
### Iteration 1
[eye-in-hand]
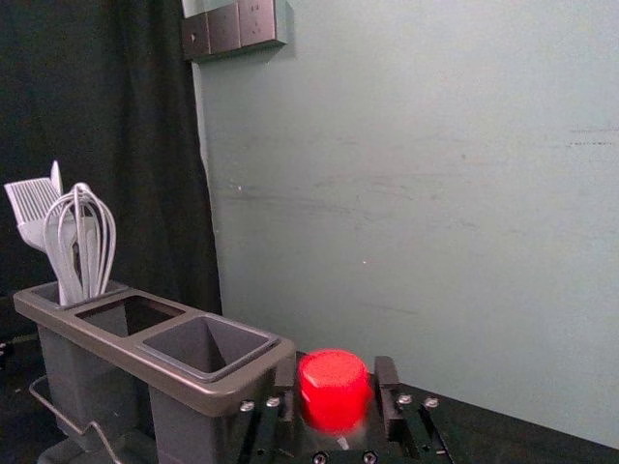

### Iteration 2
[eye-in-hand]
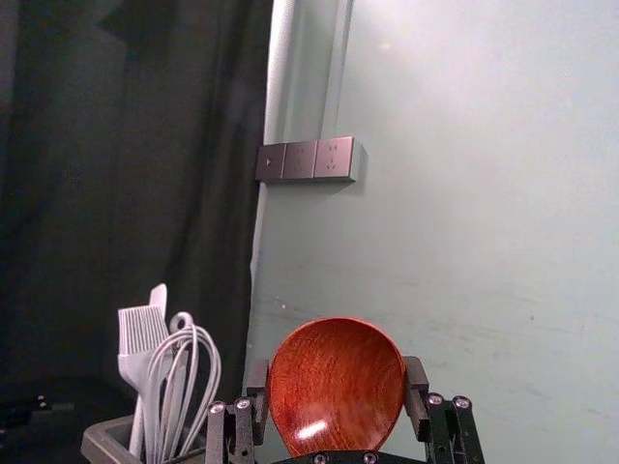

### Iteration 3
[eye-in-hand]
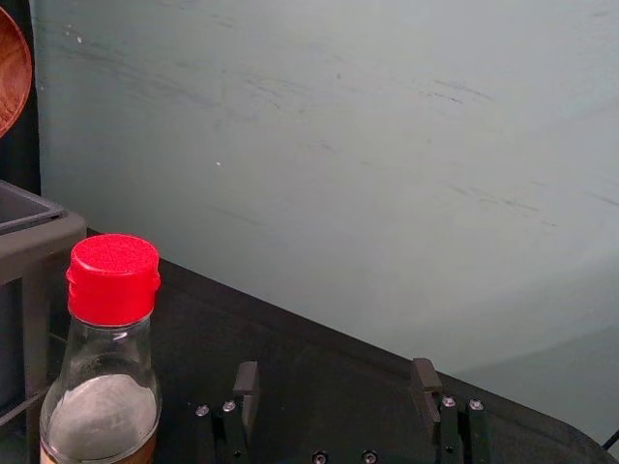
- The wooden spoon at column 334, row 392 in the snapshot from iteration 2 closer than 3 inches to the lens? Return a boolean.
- False
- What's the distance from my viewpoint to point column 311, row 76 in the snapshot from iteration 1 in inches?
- 29.6 inches.
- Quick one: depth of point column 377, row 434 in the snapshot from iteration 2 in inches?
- 5.9 inches.
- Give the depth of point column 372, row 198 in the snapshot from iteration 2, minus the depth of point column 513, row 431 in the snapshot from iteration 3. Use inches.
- 17.3 inches.
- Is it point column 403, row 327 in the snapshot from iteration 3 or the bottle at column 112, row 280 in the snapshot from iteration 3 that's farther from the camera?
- Point column 403, row 327 in the snapshot from iteration 3.
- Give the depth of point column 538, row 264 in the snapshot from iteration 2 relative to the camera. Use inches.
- 24.2 inches.
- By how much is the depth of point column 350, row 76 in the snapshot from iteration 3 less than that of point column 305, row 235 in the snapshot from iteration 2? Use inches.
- 10.4 inches.
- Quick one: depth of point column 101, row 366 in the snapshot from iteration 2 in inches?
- 30.5 inches.
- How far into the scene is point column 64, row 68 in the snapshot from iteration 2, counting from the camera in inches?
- 28.0 inches.
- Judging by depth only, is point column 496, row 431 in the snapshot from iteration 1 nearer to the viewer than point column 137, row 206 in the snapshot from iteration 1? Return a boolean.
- True
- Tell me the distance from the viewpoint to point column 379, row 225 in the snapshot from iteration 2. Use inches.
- 30.7 inches.
